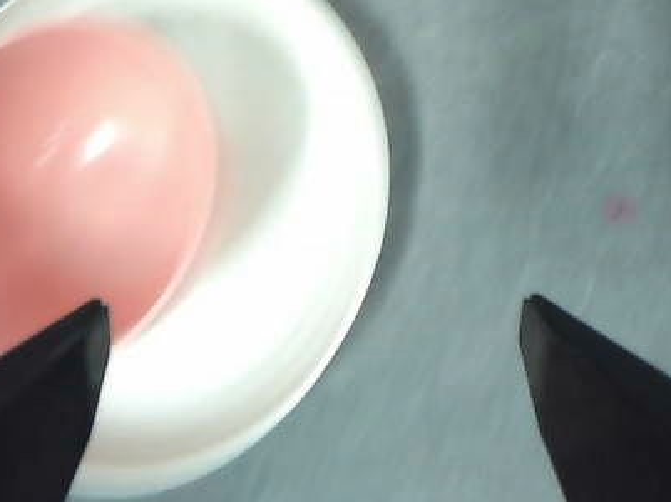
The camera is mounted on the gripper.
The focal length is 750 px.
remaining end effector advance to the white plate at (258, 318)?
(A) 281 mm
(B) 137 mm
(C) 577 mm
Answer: B
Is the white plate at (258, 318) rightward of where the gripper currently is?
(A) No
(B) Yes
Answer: A
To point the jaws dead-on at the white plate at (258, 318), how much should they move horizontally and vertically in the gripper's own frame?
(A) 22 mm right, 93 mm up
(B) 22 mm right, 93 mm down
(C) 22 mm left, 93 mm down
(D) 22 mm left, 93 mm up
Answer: C
